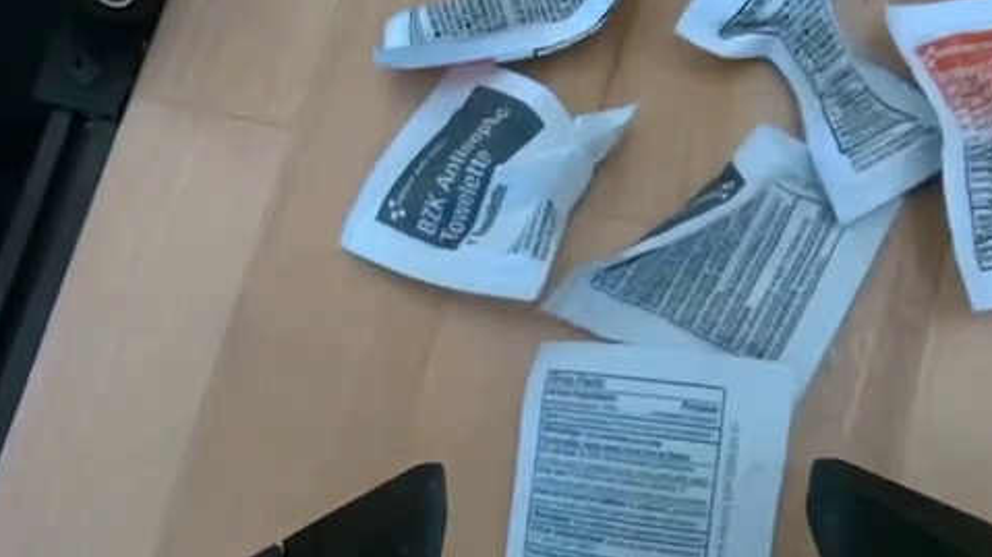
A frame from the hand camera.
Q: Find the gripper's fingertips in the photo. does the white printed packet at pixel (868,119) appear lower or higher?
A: The white printed packet at pixel (868,119) is higher in the photo.
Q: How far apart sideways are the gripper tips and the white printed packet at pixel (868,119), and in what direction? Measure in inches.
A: Maybe 1.9 in right.
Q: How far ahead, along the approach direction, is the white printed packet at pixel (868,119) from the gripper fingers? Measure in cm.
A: Approximately 4.0 cm.
